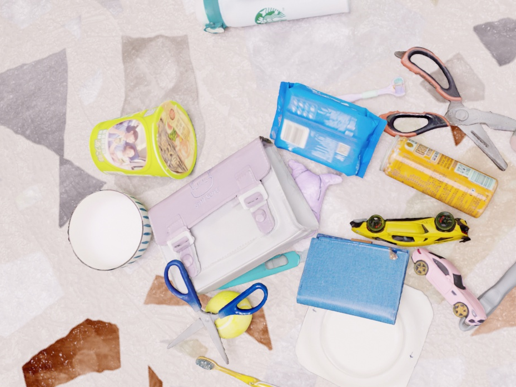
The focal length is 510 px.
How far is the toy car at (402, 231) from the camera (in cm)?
67.2
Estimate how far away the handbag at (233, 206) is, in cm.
68.1
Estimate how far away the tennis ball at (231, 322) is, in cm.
70.7
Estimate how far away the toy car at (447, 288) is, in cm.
65.1
